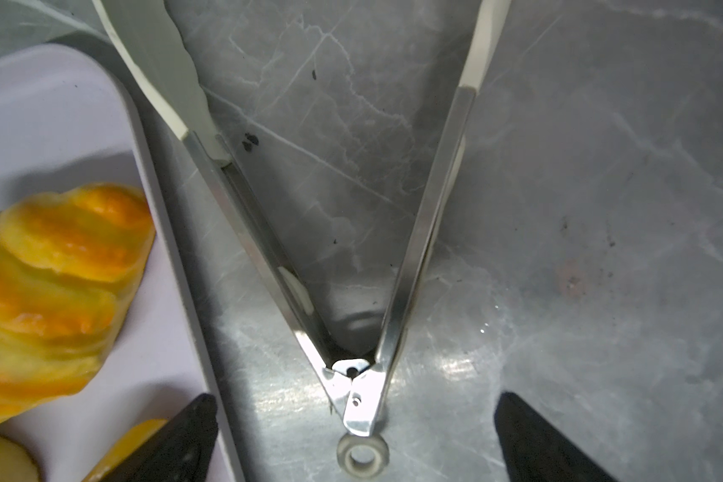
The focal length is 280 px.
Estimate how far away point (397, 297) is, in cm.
11.4
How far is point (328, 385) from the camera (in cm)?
12.4
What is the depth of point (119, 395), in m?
0.149
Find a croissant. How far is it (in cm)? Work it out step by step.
Location: (38, 268)
Edge pixels: (42, 193), (42, 402)
Apparent size = 402 − 193 = 209 px
True size ≈ 7.9 cm
Depth = focal length × true size / apparent size = 280 × 7.9 / 209 = 10.6 cm
